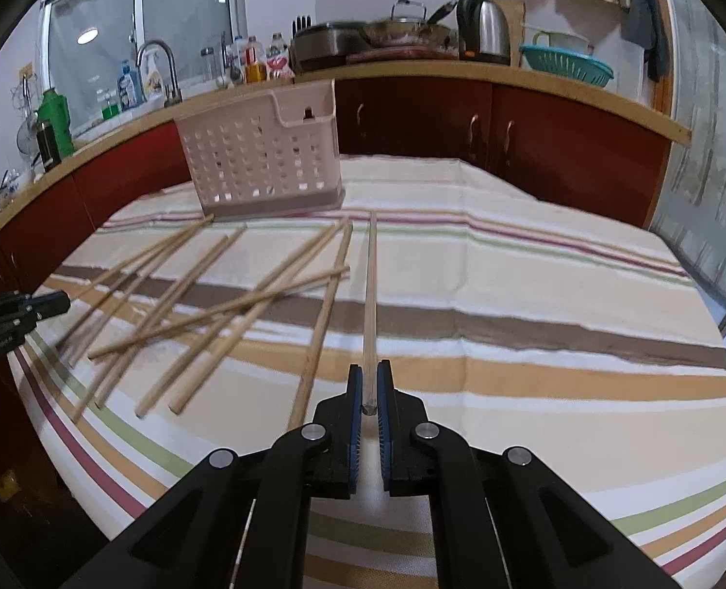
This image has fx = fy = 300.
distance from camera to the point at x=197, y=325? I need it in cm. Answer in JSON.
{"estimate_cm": 20.7}
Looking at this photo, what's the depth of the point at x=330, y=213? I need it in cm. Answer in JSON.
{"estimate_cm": 32.2}
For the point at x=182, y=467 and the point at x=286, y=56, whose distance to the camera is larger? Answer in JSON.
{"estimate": "point at x=286, y=56"}
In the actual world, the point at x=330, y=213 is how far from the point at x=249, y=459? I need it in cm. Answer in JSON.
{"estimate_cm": 28.7}
